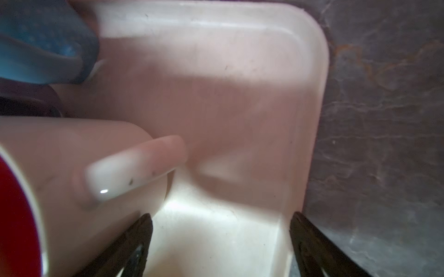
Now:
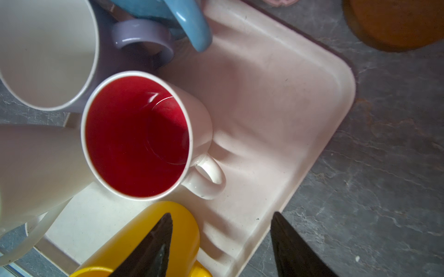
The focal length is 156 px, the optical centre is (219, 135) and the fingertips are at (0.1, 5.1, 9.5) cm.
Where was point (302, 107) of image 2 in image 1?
[262, 93]
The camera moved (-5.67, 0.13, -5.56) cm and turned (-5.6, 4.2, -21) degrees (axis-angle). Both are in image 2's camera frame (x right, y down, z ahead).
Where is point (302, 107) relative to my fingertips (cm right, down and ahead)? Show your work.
In image 1: (262, 93)
Lens distortion: small
Corrected for the turn = (262, 93) rotated by (5.6, -4.2, 21) degrees = (266, 94)
Shift in x = 266 - 302 = -36 px
Pixels from centre = 266 - 219 = 47 px
Depth = (focal length × move right - pixels from centre × move ahead) / shift = (156 × (-5.67) - 47 × (-5.56)) / (-36) = (-884.52 - (-261.32)) / (-36) = -623.2 / (-36) = 17.3 cm
Right of the camera = (x - centre x) × depth / focal length = (302 - 219) × 17.3 / 156 = 9.2 cm
Down from the camera = (y - centre y) × depth / focal length = (107 - 135) × 17.3 / 156 = -3.1 cm
Offset = (right, down, depth) - fingertips = (9.2, -3.1, 17.3) - (0.1, 5.1, 9.5) = (9.1, -8.2, 7.8) cm
Between the fingers? no
